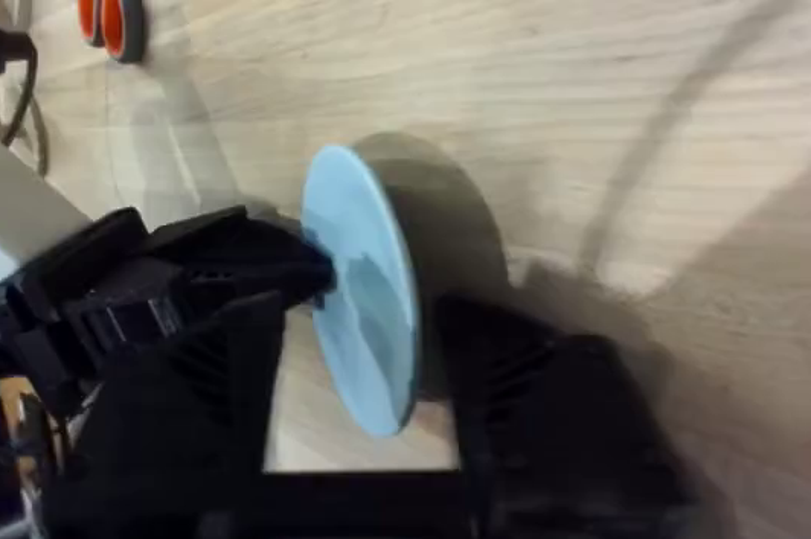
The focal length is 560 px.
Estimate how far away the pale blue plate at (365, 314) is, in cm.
20.7
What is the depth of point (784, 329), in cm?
13.8
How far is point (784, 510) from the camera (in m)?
0.148
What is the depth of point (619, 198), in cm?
16.0
